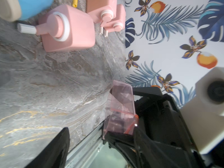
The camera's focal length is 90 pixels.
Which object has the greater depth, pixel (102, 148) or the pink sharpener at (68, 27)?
pixel (102, 148)
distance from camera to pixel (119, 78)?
0.557 m
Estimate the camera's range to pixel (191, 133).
0.138 m
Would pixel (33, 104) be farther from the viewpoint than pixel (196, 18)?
nope
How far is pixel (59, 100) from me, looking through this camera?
0.191 m
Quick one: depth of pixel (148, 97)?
0.170 m
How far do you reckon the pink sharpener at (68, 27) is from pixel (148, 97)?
0.161 m
